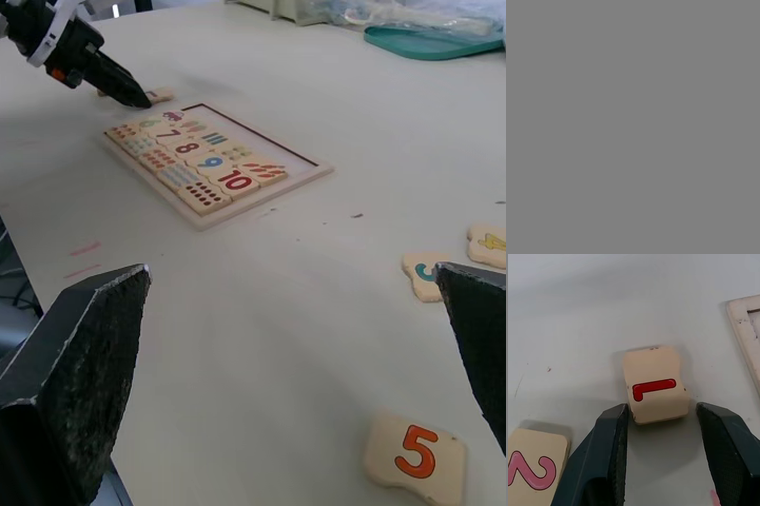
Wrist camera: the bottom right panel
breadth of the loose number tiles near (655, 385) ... 2.5 cm
